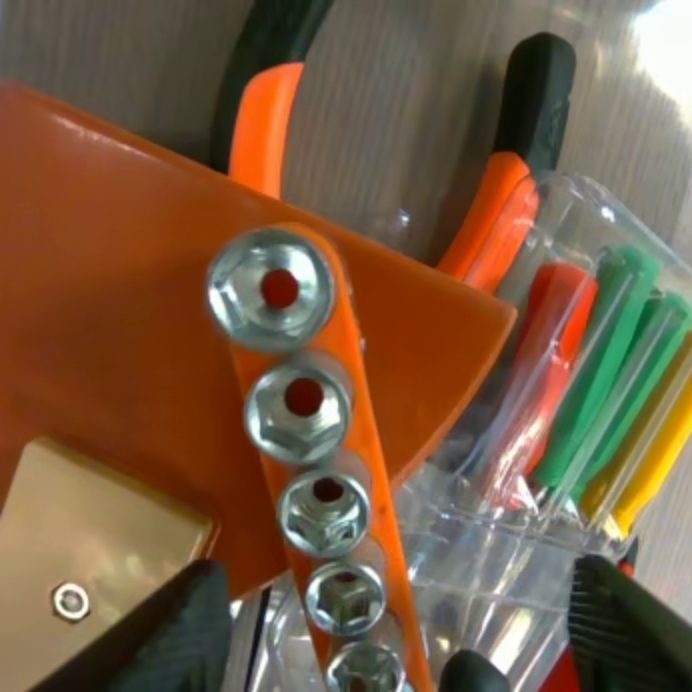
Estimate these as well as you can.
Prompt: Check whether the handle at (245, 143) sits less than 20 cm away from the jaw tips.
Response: Yes.

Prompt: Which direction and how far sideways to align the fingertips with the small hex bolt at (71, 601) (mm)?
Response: Left by 55 mm.

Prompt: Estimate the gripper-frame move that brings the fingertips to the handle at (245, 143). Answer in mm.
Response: Left by 27 mm, up by 57 mm, forward by 47 mm.

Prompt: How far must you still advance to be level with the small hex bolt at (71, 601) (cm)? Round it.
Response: 1 cm.

